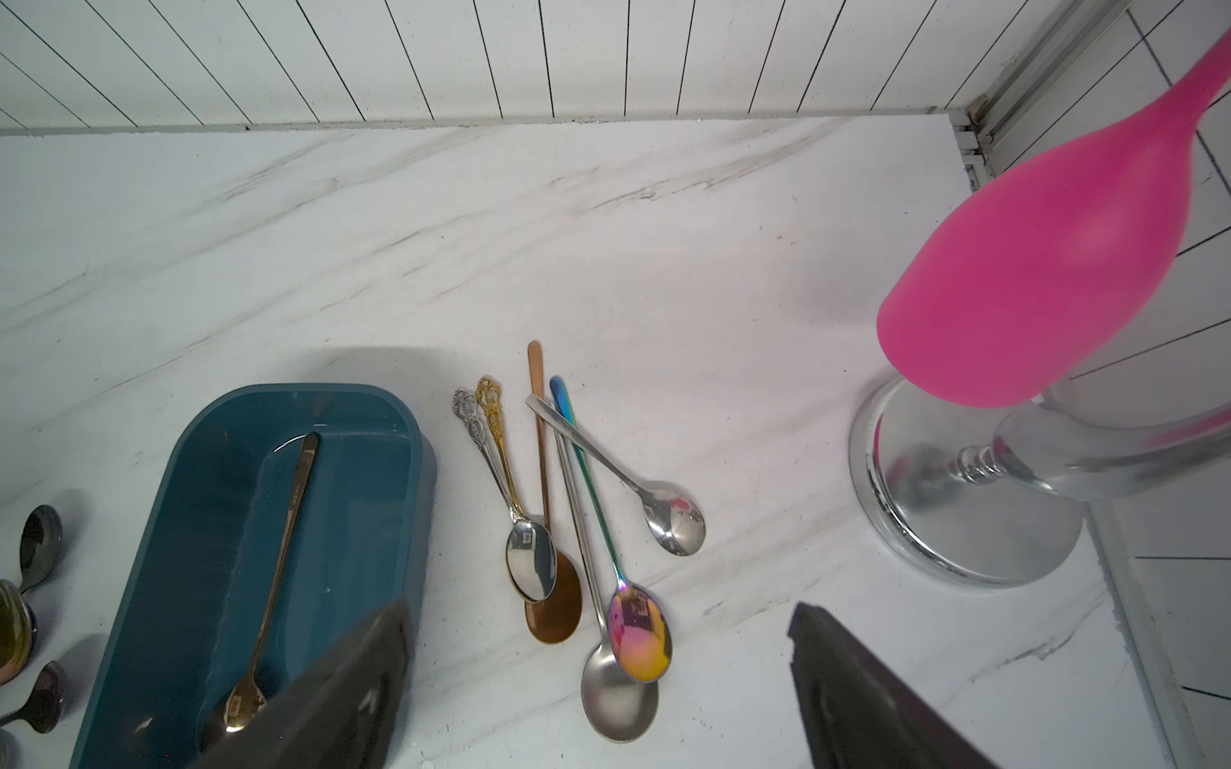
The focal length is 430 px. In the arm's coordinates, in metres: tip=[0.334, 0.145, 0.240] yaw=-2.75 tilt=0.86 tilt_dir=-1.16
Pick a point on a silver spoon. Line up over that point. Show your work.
Silver spoon: at (673, 514)
Spot straight below the gripper: (607, 596)
Offset right in the picture ≈ 0.050 m
Offset up in the picture ≈ 0.052 m
Picture right, in the arm's axes = (cos(yaw), sin(yaw)) = (cos(-2.75), sin(-2.75)) = (-0.924, -0.382)
Picture up, in the arm's axes = (-sin(yaw), cos(yaw)) = (0.382, -0.924)
Move = offset right × picture right + offset up × picture up = 0.050 × (-0.924, -0.382) + 0.052 × (0.382, -0.924) = (-0.026, -0.067) m
Goal = tip + move = (0.334, 0.145) + (-0.026, -0.067) = (0.308, 0.078) m
Distance to move = √((-0.026)² + (-0.067)²) = 0.072 m
Lined up before the move (within 0.02 m)? 0.072 ≥ 0.02, so no
